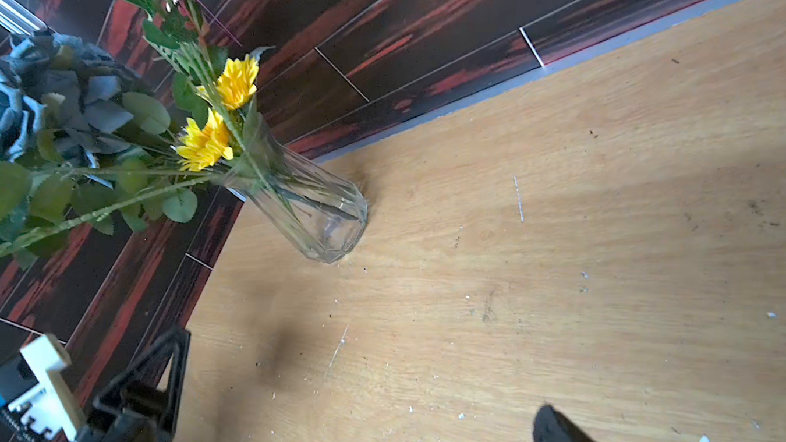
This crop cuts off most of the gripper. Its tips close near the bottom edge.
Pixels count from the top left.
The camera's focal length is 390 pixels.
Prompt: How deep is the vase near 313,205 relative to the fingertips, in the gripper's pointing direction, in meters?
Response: Looks like 0.356 m.

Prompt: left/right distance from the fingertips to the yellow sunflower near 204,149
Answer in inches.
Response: Just about 5.5 in left.

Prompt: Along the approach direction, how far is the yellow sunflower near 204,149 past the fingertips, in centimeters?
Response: Close to 32.6 cm.

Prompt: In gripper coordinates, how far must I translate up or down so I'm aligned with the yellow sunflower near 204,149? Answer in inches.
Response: The gripper should go 1.5 in down.

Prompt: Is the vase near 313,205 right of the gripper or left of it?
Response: Easy: left.

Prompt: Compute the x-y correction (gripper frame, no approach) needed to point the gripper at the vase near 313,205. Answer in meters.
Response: You'd move 0.032 m left and 0.112 m down.

